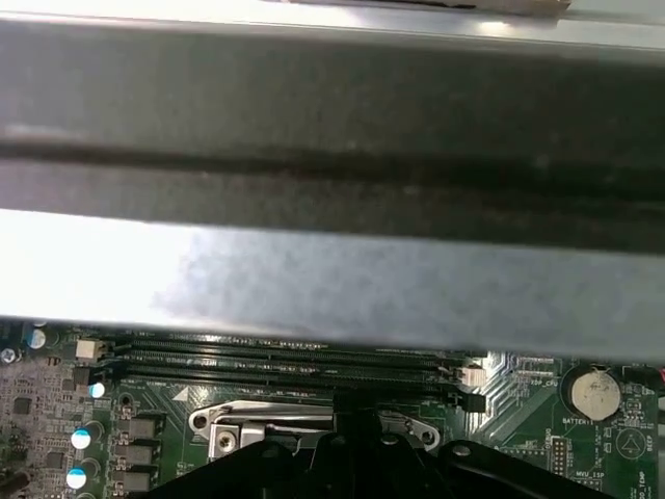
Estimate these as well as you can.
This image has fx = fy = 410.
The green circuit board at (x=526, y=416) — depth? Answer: 170 millimetres from the camera.
